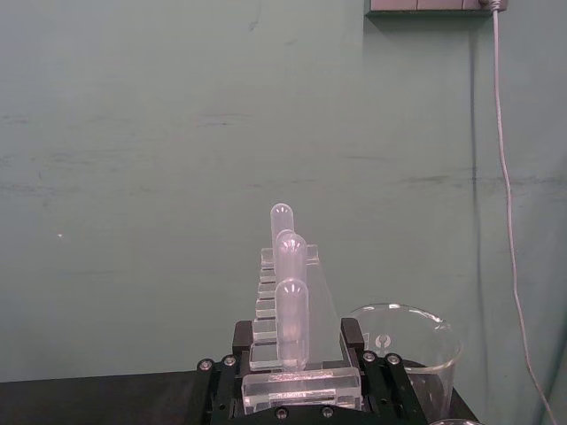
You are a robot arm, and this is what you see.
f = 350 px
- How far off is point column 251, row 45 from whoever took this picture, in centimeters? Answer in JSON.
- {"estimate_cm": 64.8}
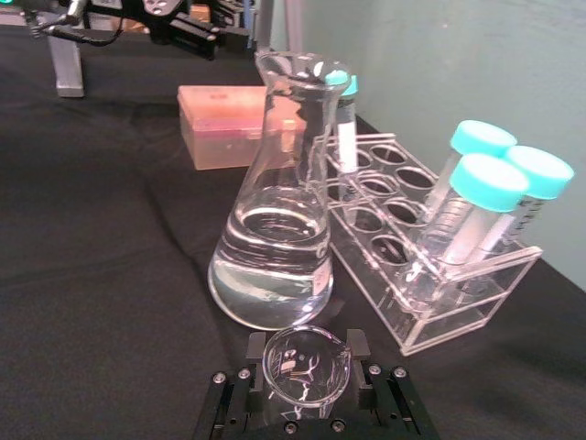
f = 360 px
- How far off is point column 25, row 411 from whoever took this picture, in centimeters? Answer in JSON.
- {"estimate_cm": 17.4}
